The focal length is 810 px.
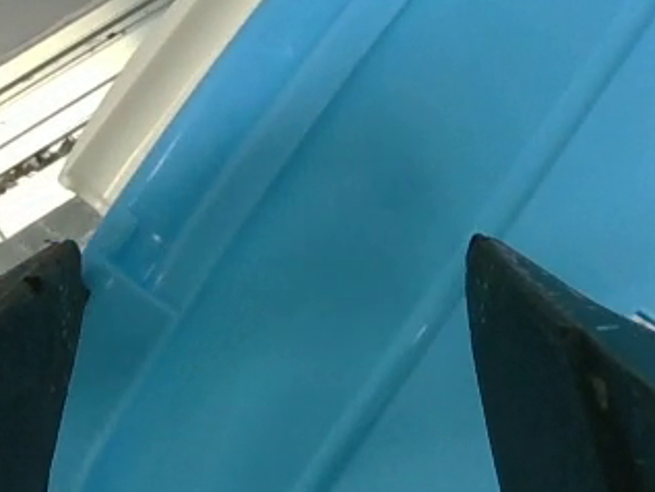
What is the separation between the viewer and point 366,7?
0.508 feet

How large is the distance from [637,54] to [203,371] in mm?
109

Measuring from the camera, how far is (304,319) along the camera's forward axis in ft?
0.533

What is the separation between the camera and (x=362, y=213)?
0.530 feet

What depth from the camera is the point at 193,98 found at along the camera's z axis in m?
0.151

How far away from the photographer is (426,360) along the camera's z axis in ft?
0.548

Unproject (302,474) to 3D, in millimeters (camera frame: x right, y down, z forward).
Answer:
(-5, 45, 165)

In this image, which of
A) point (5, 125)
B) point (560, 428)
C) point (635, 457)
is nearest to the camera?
point (635, 457)

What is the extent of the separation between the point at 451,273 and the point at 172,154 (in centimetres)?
6.0

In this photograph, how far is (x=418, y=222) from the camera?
16.3 centimetres

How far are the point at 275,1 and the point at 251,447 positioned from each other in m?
0.087

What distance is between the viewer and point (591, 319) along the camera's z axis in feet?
0.356

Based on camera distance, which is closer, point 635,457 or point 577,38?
point 635,457

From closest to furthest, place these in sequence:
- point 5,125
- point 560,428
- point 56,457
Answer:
point 560,428 → point 56,457 → point 5,125

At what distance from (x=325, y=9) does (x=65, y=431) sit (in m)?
0.093

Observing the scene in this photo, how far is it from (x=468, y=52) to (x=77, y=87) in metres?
0.249

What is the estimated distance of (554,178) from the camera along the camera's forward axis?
16.6 cm

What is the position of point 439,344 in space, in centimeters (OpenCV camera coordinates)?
(2.2, 1.9, 16.7)

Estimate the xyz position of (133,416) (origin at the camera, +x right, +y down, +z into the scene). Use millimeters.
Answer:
(-37, 32, 156)

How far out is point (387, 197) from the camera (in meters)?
0.162

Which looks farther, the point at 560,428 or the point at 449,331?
the point at 449,331
